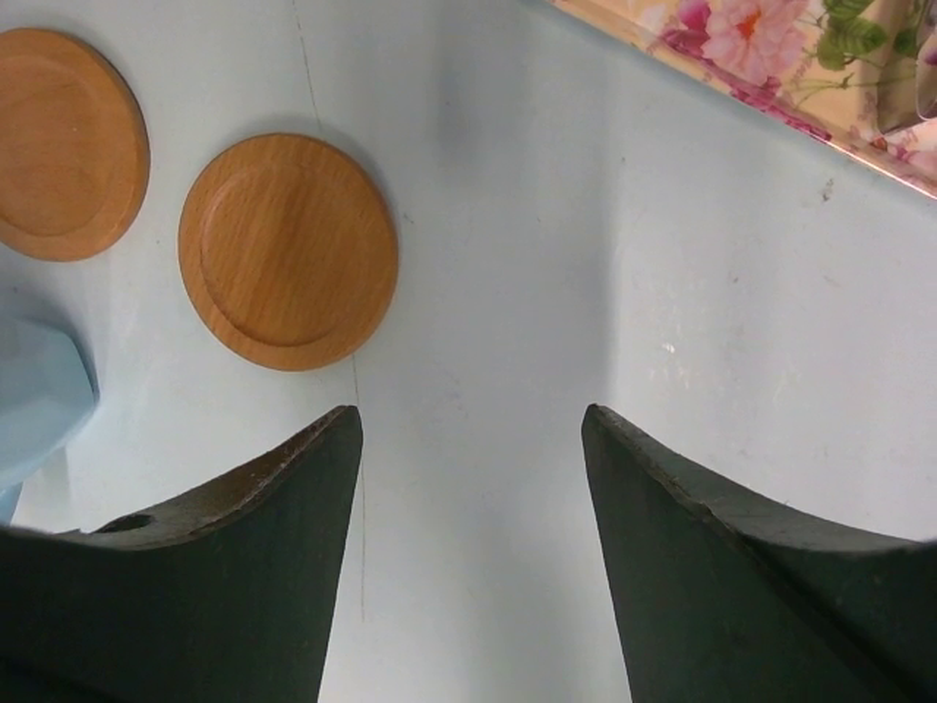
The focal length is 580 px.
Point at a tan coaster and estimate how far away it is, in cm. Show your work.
Pixel: (287, 240)
Endpoints: (288, 135), (288, 369)
Span in pixels = 369 − 135 = 234 px
True span ≈ 8.8 cm
Distance from the camera = focal length × true span / span in pixels = 580 × 8.8 / 234 = 21.8 cm
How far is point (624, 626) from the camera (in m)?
0.11
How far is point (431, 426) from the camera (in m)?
0.23
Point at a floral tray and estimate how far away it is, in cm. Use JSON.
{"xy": [814, 65], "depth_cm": 17.6}
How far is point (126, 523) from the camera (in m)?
0.08
